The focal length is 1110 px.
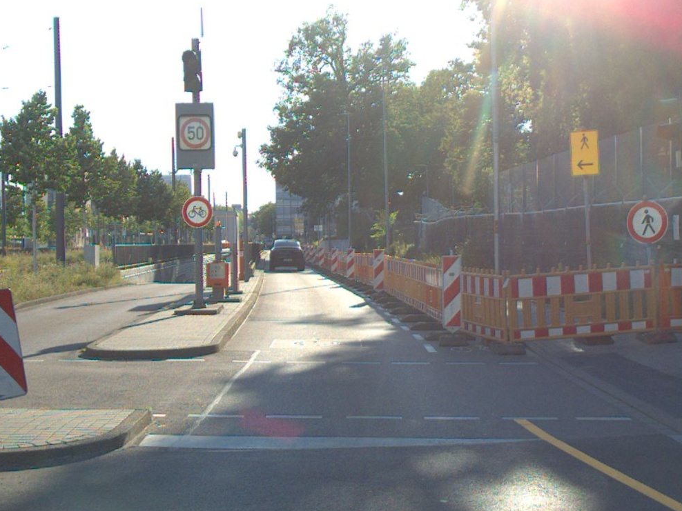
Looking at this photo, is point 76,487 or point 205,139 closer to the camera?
point 76,487

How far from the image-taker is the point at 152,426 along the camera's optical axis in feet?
30.4

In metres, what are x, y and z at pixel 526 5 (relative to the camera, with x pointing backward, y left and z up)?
(-38.68, -6.47, 8.31)

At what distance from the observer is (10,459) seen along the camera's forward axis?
762cm

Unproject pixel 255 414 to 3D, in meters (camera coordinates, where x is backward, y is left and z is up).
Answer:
(-10.02, 0.76, -1.36)

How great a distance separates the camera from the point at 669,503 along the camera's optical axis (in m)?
6.75

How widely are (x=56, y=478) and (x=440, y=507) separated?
2573 millimetres

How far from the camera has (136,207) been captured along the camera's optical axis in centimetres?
5732

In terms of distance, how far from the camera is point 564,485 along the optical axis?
23.5ft

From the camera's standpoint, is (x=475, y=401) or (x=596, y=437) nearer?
(x=596, y=437)

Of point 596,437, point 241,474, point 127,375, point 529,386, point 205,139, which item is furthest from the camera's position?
point 205,139

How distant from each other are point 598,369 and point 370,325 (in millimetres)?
7784

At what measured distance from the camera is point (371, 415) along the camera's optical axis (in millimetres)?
10128

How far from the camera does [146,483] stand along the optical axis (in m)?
7.13

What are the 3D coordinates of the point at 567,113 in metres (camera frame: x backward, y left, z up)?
(-62.15, -12.69, 7.60)

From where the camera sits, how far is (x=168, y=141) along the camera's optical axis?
71.5ft

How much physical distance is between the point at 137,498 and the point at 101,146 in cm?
4134

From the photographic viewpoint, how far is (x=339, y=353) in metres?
15.6

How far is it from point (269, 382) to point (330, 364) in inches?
79.7

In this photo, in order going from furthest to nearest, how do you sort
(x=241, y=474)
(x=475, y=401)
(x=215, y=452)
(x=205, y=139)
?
(x=205, y=139) → (x=475, y=401) → (x=215, y=452) → (x=241, y=474)

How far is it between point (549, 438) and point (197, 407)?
342cm

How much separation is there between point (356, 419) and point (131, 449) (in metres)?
2.37

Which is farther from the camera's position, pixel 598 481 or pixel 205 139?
pixel 205 139
